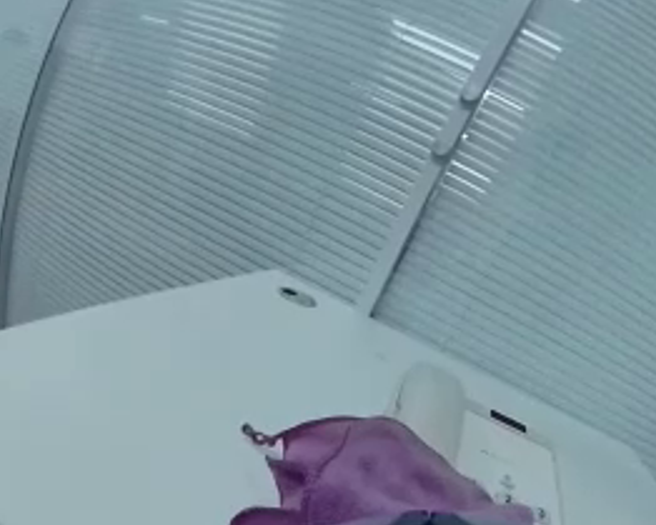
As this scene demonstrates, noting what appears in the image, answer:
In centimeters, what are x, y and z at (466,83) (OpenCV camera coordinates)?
(22.4, -31.8, 60.8)

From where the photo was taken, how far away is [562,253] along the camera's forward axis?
1.957 feet

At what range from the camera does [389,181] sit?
680 millimetres

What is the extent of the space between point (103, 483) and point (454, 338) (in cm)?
61.1

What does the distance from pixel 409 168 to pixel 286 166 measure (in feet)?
0.77

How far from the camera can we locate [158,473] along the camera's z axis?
0.21m

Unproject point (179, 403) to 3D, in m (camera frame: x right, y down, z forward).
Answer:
(-0.117, 0.103, 0.279)

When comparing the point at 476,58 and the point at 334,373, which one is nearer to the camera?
the point at 334,373

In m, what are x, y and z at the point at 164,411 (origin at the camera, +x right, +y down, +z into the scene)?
(-0.124, 0.104, 0.265)

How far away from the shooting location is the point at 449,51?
2.071ft

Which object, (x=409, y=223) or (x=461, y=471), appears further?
(x=409, y=223)

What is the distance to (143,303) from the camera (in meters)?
0.41

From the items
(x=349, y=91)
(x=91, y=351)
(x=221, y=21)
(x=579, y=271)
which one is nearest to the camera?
(x=91, y=351)

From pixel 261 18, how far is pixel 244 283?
0.55 meters

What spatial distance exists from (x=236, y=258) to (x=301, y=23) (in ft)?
1.57

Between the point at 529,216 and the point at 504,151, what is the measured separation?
0.414ft

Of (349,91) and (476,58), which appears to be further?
(349,91)

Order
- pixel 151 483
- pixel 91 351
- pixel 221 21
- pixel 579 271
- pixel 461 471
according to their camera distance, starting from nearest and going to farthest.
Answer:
pixel 151 483 → pixel 461 471 → pixel 91 351 → pixel 579 271 → pixel 221 21

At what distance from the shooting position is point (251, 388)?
1.105 feet

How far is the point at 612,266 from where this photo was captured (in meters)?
0.56

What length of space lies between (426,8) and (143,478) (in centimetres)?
79.3

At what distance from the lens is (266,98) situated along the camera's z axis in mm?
750

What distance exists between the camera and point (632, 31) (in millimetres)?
522
